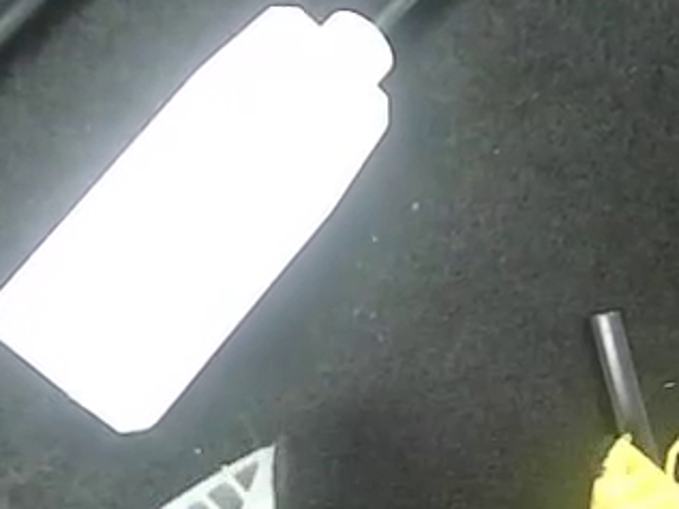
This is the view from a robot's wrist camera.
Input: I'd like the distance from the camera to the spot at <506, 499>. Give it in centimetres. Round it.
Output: I'd say 14 cm.
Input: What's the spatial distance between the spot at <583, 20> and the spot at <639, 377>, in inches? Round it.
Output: Straight line: 2 in.
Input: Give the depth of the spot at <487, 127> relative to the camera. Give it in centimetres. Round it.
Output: I'd estimate 14 cm.
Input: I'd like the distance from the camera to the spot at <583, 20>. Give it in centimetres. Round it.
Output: 14 cm from the camera.
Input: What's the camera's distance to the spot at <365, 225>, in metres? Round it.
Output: 0.14 m or so.
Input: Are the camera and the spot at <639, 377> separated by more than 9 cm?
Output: yes
